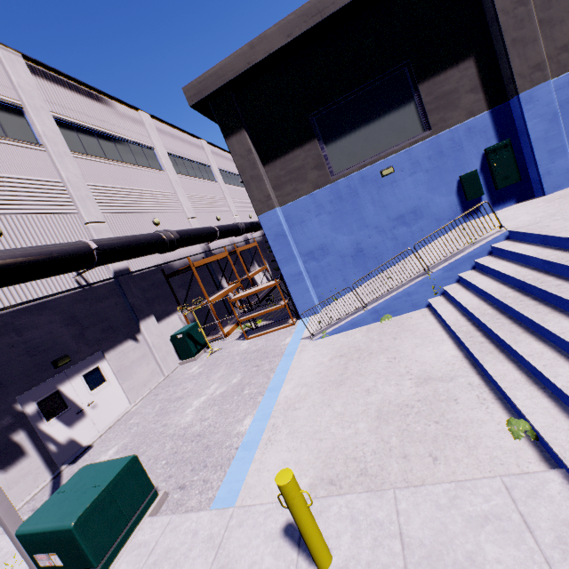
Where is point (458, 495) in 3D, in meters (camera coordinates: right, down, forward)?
(2.06, 2.50, 3.38)

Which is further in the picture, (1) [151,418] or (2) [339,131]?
(2) [339,131]

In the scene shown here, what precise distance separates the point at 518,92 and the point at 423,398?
10.8 metres

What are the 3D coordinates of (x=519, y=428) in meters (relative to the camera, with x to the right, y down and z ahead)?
(3.09, 1.90, 3.74)

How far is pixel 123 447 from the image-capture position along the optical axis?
8.30 meters

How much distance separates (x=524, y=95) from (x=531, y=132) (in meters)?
1.18

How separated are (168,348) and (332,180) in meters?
10.8

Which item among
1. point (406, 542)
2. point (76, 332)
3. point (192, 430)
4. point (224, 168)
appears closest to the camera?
point (406, 542)

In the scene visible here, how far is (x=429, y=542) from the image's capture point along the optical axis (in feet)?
10.0

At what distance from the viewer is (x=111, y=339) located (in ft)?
37.8

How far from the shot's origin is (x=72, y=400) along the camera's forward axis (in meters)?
9.55

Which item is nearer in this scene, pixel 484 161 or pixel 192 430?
pixel 192 430

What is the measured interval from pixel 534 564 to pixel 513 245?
690 cm

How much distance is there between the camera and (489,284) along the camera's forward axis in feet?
22.9

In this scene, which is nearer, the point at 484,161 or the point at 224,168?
the point at 484,161

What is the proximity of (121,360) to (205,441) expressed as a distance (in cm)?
672

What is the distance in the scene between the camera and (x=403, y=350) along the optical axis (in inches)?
279

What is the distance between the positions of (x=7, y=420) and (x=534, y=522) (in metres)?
11.4

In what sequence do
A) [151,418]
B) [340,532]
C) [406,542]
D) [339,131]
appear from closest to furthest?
[406,542]
[340,532]
[151,418]
[339,131]

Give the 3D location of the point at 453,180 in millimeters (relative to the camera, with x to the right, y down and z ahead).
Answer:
(6488, -4002, 10898)

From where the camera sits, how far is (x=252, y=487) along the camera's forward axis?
4.88 metres

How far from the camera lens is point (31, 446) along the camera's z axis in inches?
320

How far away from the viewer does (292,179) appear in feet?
40.1
